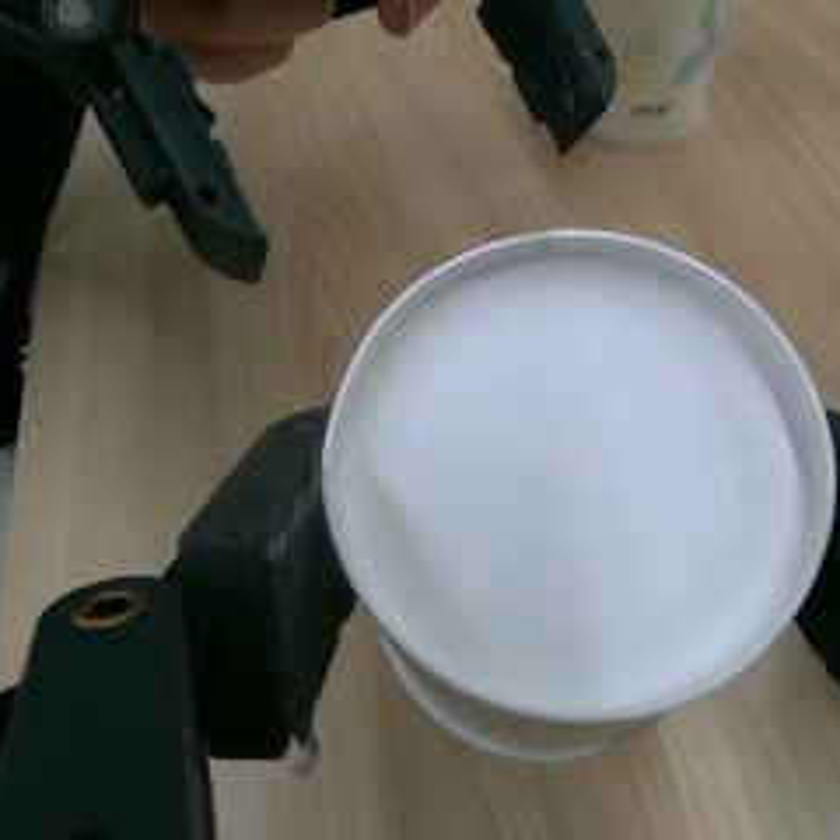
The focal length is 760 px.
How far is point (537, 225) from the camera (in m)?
0.314
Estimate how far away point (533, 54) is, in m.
0.170
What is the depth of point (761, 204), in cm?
30.1
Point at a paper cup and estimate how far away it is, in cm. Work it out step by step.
Position in the image: (579, 449)
Edge pixels: (357, 593), (799, 365)
Apparent size = √((799 − 357)² + (593 − 365)²) = 497 px
Actual size ≈ 5.0 cm
Distance from the camera = focal length × actual size / apparent size = 760 × 5.0 / 497 = 7.6 cm
